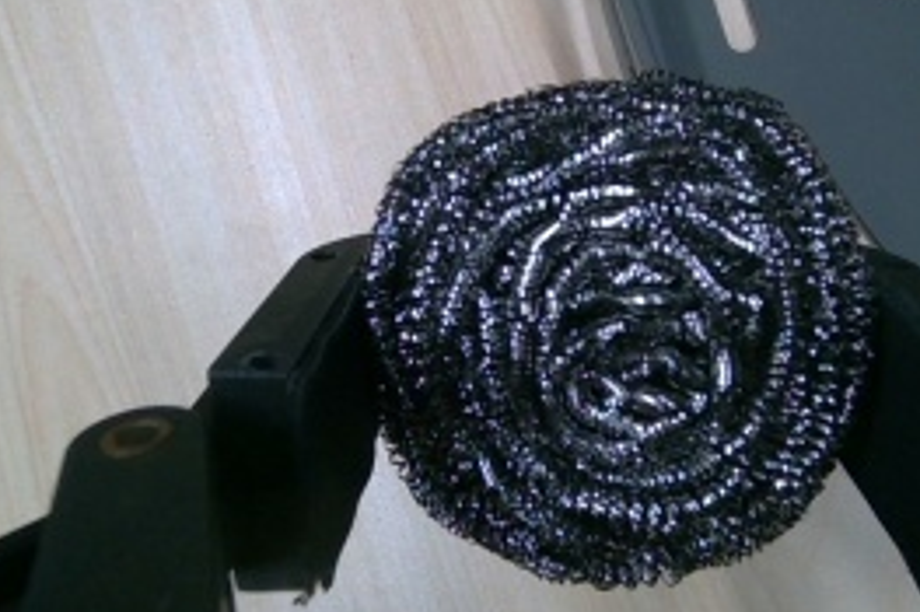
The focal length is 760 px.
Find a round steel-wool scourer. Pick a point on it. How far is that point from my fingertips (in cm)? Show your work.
Where the fingertips would meet: pixel (583, 274), depth ≈ 11.2 cm
Round steel-wool scourer: pixel (620, 302), depth ≈ 6.5 cm
Forward = object depth - fingertip depth = 6.5 - 11.2 = -4.7 cm
Right of the fingertips ≈ 0.0 cm
Down from the fingertips ≈ 0.0 cm
Straight-line distance = √(forward² + right² + down²) = √((-4.7)² + 0.0² + 0.0²) = 4.7 cm
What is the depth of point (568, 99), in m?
0.070
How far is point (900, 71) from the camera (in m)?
0.184
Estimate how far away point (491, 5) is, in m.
0.194
